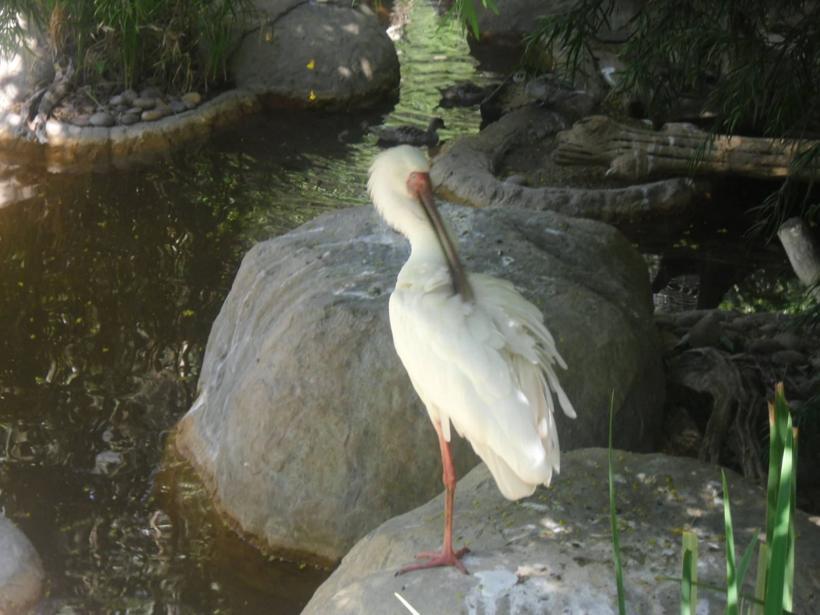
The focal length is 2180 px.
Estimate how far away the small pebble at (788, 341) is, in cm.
600.0
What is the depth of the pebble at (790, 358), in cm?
585.0
